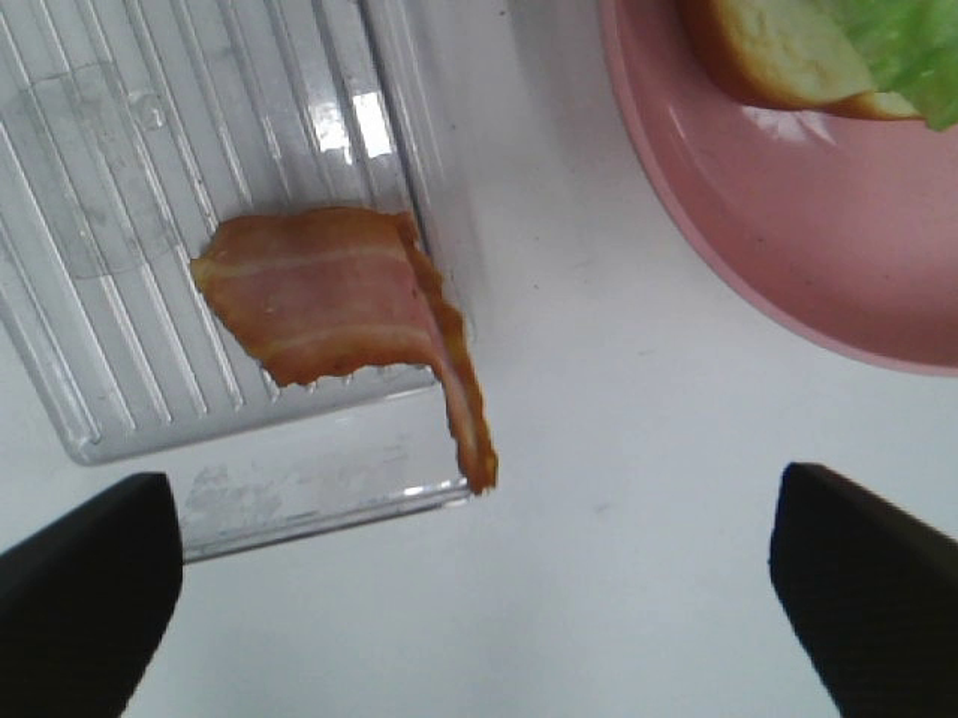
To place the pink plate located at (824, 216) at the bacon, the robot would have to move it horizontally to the left in the image.
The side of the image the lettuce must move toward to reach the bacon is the left.
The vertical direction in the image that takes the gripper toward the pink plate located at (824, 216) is up.
